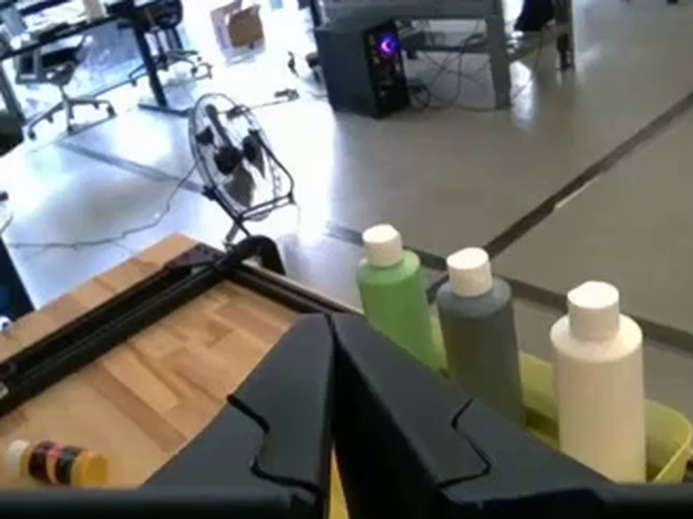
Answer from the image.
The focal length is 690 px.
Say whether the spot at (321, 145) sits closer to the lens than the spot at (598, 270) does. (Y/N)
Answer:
N.
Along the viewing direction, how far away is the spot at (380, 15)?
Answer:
Around 3.54 m.
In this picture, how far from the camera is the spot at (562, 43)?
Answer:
Around 3.65 m.
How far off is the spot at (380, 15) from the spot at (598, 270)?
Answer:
Around 1.98 m.
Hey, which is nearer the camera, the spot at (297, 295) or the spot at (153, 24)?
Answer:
The spot at (297, 295).
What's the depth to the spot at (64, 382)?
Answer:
Around 0.72 m.
